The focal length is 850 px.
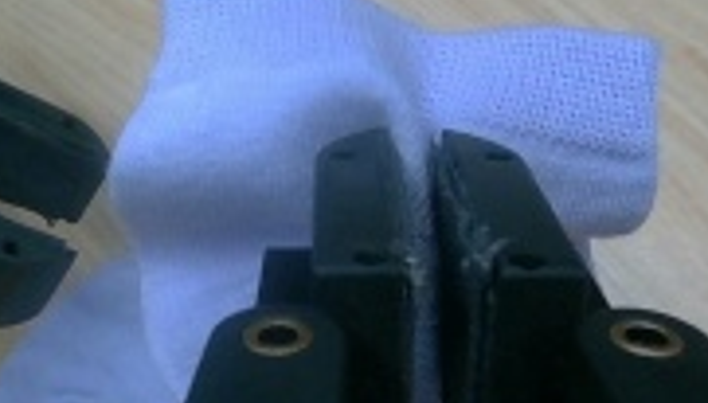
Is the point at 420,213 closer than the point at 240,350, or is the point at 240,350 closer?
the point at 240,350

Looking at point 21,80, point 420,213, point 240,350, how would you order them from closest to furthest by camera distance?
1. point 240,350
2. point 420,213
3. point 21,80

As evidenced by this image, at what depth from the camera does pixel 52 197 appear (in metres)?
0.175

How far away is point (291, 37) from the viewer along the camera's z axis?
0.098m

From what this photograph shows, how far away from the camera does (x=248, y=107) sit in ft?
0.311

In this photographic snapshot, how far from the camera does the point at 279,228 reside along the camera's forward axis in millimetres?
99

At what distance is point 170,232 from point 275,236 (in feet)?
0.040

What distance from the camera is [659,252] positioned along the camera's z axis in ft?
0.712

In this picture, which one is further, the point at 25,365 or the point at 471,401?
the point at 25,365

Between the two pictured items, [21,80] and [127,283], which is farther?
[21,80]

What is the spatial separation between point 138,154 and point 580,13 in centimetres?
20.1

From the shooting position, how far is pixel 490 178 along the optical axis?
0.092m

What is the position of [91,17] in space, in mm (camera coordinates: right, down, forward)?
(-86, -61, 275)

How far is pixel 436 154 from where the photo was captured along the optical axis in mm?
101

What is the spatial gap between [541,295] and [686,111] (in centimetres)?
18.5

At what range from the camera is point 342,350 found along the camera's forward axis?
0.071 meters

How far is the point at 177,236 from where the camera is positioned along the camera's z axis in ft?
0.322

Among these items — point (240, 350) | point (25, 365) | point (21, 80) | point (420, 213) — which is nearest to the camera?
point (240, 350)

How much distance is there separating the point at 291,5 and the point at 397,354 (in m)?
0.045

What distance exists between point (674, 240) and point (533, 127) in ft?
0.420

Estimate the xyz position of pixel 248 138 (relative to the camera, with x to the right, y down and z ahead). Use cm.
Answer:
(-1.2, -0.7, 9.4)

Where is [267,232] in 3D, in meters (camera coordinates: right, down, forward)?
(-0.010, 0.004, 0.099)

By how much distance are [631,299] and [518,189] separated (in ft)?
0.436
